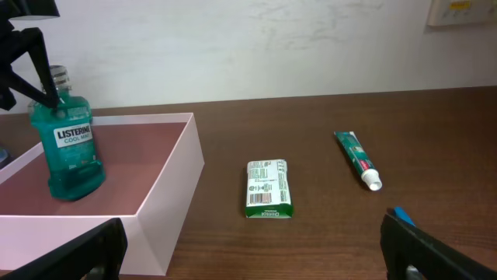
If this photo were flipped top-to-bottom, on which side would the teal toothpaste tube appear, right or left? right
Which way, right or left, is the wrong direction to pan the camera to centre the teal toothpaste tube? left
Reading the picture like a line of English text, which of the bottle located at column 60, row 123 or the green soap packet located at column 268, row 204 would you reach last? the green soap packet
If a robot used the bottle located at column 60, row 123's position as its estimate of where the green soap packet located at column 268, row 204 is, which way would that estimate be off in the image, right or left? left
